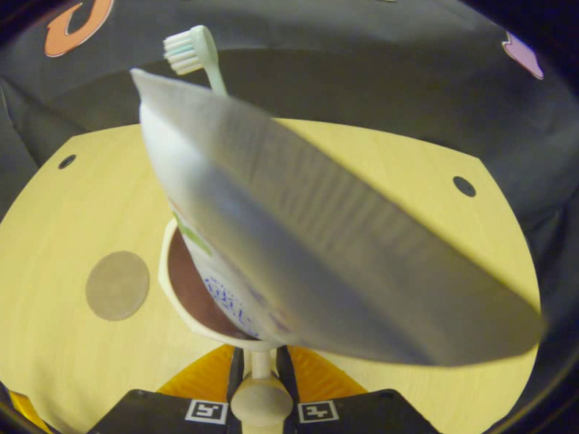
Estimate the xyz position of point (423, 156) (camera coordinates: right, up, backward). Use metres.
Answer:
(0.260, 0.136, -0.389)

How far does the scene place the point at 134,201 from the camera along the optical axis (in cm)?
27.5

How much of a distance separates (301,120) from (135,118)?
38.3 cm

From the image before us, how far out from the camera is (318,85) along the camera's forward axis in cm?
36.7

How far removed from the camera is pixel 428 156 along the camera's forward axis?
391 mm

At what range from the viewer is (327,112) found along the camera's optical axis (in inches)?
16.75

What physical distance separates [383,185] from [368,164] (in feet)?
0.171

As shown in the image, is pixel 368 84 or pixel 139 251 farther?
pixel 368 84

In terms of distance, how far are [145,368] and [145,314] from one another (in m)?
0.065

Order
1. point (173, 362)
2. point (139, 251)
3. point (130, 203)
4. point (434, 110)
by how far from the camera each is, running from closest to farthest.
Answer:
point (173, 362), point (139, 251), point (130, 203), point (434, 110)

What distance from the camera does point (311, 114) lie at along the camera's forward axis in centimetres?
43.5

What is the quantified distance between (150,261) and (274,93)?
38.5 cm

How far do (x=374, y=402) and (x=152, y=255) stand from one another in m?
0.255

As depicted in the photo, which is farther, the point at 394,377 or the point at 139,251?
the point at 139,251

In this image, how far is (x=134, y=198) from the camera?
0.278 metres

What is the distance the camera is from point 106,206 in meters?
0.269

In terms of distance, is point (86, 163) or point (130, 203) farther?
point (86, 163)

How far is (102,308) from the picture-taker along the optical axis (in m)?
0.180

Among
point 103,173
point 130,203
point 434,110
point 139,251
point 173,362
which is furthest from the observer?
point 434,110

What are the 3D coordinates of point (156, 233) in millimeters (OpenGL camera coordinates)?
(-157, -19, -246)

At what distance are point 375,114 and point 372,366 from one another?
18.31 inches

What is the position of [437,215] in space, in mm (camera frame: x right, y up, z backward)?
(215, 8, -293)

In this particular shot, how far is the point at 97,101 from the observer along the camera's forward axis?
0.347 metres
